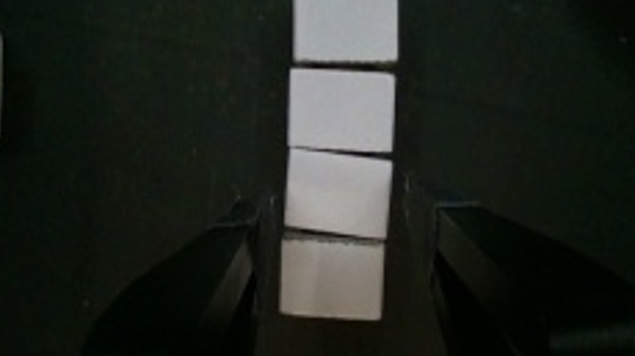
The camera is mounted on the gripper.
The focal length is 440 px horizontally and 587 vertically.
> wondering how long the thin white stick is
37 mm.
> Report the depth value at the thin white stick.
154 mm.
